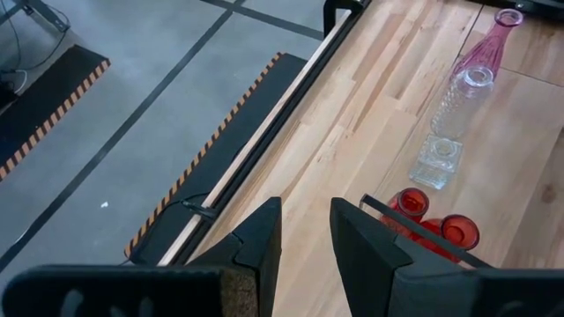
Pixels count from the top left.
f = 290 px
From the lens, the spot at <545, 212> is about 458 mm away.
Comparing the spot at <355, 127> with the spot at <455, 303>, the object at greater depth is the spot at <355, 127>.
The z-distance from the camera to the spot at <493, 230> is 421 mm.
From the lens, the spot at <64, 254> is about 1530 mm away.
